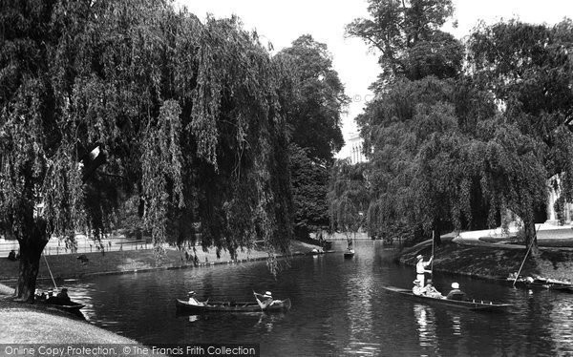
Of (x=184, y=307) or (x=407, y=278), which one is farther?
(x=407, y=278)

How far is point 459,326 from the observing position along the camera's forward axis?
1947cm

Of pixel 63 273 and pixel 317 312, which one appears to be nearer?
pixel 317 312

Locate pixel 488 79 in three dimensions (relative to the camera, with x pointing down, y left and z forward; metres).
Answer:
(-5.74, -11.73, 32.66)

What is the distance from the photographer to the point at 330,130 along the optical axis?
67688 millimetres

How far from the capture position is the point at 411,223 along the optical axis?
36812mm

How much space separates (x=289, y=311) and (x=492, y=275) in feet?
50.6

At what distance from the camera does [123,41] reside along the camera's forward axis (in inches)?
615

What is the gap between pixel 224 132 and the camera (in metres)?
17.3

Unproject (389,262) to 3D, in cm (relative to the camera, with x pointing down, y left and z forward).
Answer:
(702, -853, 4675)

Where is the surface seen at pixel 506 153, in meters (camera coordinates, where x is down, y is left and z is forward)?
(-1.28, -11.15, 28.50)

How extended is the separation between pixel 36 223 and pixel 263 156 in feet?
22.8

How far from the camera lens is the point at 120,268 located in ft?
140

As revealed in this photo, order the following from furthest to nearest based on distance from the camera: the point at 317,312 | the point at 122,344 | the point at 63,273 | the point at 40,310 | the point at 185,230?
the point at 63,273
the point at 317,312
the point at 185,230
the point at 40,310
the point at 122,344

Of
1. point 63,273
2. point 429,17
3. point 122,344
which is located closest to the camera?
point 122,344

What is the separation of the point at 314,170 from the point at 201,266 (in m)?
23.4

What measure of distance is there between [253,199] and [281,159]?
1.94 meters

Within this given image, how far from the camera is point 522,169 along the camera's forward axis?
2858 centimetres

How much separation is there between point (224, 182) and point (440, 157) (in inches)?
649

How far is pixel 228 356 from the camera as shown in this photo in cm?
1596

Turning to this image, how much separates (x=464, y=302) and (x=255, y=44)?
42.1ft

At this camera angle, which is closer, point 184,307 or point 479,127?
point 184,307

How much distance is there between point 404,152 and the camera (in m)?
39.2
